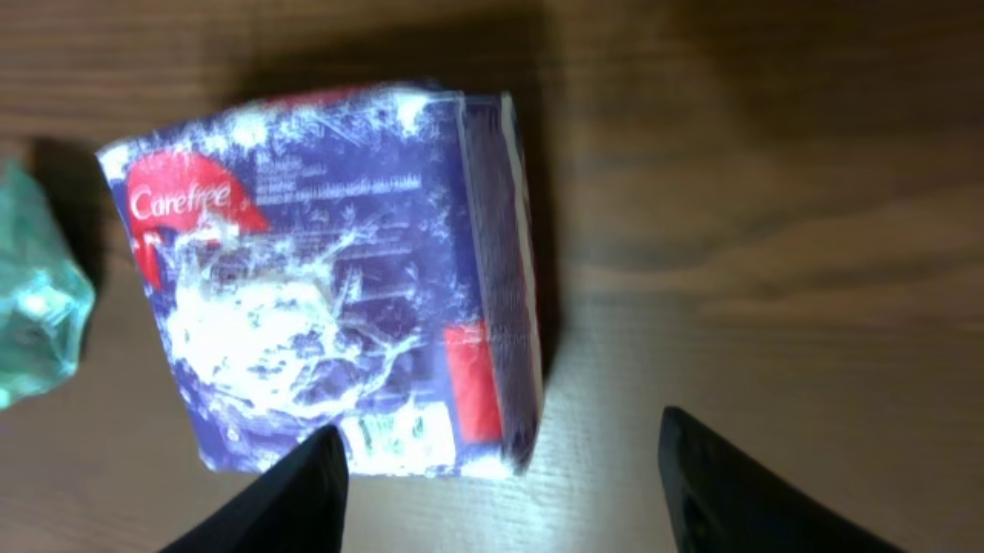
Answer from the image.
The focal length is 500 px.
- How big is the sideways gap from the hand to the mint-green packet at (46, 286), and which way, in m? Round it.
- It's 0.20 meters left.
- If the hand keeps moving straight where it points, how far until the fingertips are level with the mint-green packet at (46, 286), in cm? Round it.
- 12 centimeters more.
